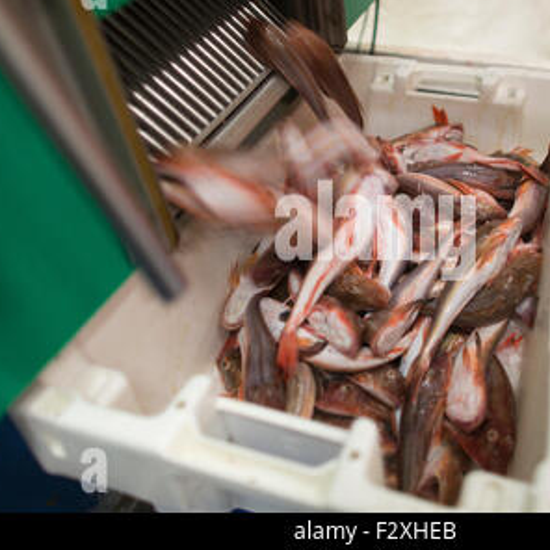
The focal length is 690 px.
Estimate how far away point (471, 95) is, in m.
1.182
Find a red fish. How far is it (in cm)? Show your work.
Position in the image: (333, 264)
Edges: (277, 363), (381, 173)
Apparent size = √((381 - 277)² + (363 - 173)²) = 217 px
Physical size ≈ 28.4 cm
Depth = focal length · physical size / apparent size = 690 · 28.4 / 217 = 90.3 cm
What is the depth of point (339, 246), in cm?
90.6
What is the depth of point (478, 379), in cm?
83.2
